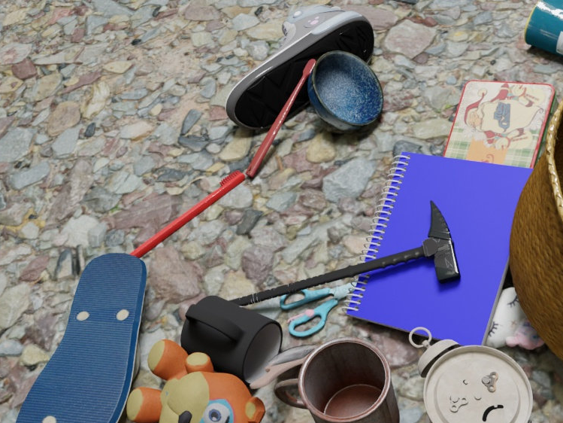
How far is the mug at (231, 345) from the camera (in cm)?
76.6
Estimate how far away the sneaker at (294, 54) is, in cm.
105.1
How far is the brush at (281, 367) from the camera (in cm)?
73.0
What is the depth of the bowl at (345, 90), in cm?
97.7
